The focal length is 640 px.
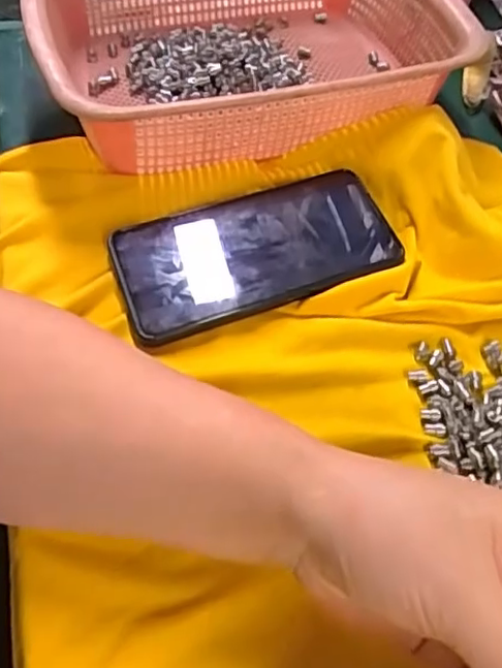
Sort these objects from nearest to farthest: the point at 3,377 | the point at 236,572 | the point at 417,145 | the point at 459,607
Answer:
the point at 459,607 < the point at 3,377 < the point at 236,572 < the point at 417,145

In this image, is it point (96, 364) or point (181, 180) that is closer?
point (96, 364)

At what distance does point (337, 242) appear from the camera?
1.224 feet

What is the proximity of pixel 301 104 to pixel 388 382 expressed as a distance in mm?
176

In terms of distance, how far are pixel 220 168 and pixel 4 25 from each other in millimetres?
268

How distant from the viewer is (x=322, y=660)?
27.1cm

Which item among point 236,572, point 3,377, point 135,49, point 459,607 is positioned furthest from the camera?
point 135,49

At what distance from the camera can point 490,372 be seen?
1.157 feet

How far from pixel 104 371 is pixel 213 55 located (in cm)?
29.5

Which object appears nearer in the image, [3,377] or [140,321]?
[3,377]

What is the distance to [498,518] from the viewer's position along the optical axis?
0.221 meters

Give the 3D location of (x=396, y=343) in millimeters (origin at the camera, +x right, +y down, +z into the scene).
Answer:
(81, 4, 359)

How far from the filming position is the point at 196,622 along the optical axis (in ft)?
0.892

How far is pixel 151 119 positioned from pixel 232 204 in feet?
0.232

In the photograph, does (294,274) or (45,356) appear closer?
(45,356)

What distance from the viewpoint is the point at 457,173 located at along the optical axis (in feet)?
1.235

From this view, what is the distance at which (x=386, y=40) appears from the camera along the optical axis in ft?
1.680

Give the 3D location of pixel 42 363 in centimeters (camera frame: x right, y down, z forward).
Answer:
(-8.3, 1.1, 25.7)

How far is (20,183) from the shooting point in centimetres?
40.5

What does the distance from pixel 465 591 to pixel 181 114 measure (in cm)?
27.6

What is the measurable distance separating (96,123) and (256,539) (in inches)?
9.16

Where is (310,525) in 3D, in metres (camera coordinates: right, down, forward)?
(0.020, 0.064, 0.229)

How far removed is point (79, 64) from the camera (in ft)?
1.537
